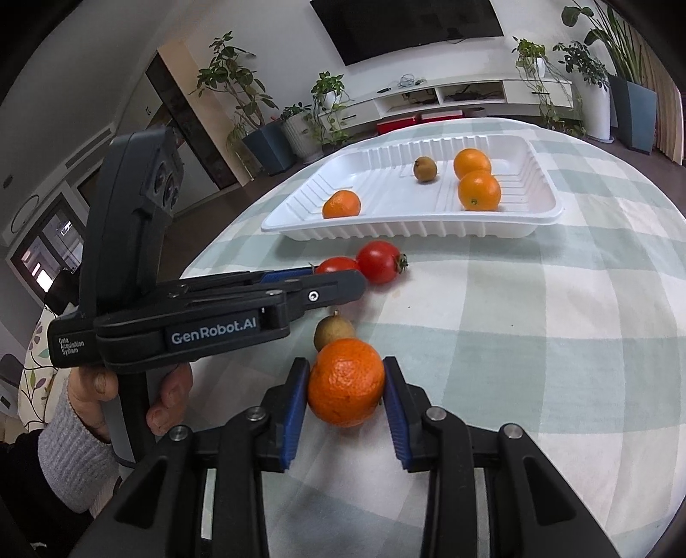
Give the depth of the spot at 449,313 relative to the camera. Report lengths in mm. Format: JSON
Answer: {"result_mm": 144}
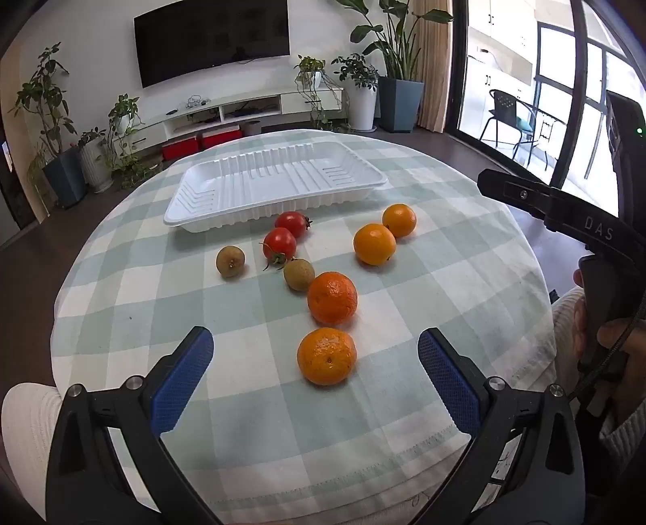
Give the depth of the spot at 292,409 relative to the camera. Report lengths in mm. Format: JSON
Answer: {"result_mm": 142}
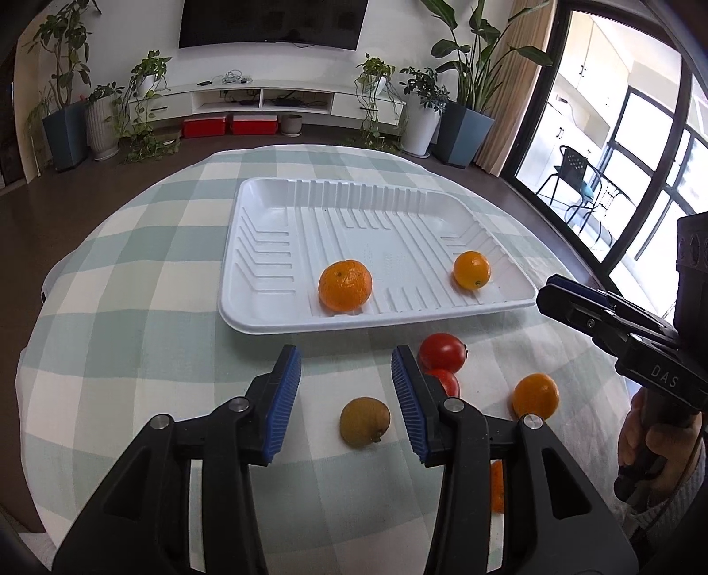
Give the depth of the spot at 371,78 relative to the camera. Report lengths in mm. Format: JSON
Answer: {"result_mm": 1654}
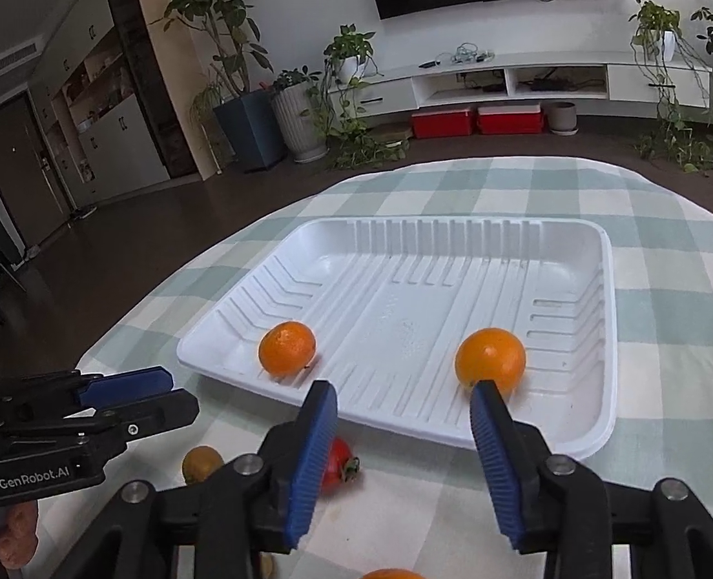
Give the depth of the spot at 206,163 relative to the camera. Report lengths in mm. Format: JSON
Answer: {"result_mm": 3035}
